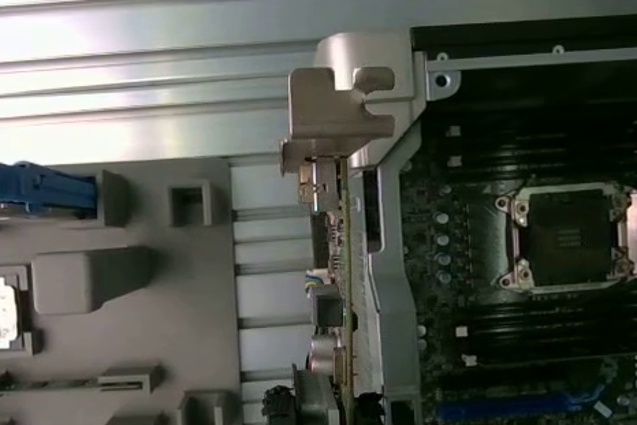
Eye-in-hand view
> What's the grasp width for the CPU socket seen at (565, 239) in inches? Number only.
3.2
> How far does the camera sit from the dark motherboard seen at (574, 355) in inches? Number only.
15.0
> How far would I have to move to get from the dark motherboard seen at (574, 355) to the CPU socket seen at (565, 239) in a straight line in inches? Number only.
3.3
